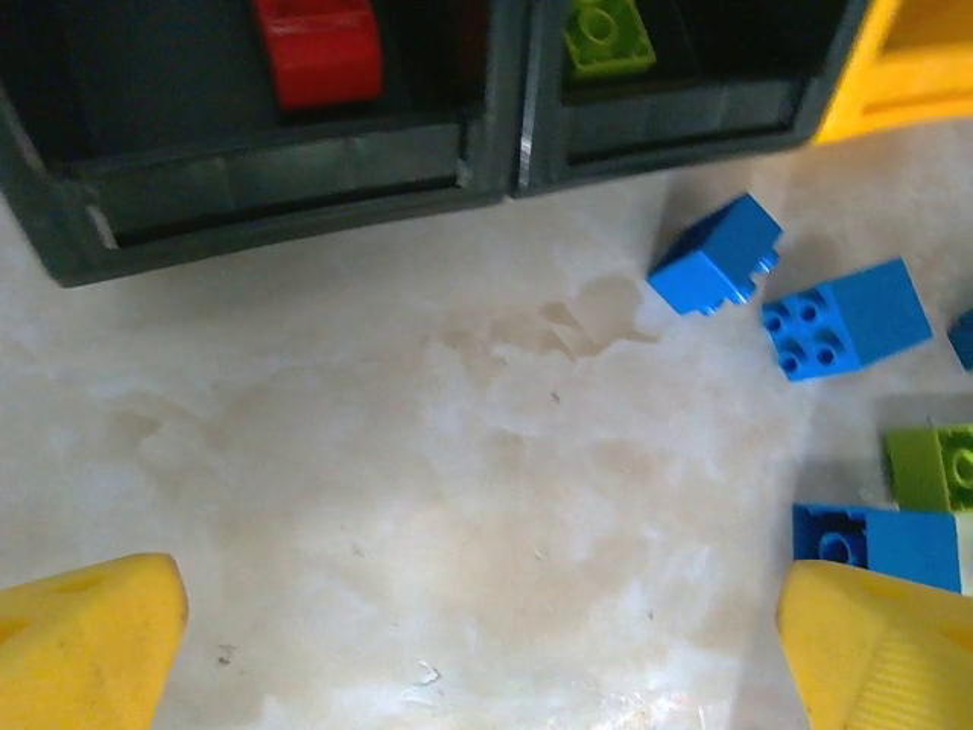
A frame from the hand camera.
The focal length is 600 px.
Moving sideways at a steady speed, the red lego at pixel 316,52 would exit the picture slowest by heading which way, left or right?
Right

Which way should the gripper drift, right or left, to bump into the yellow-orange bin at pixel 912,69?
Right

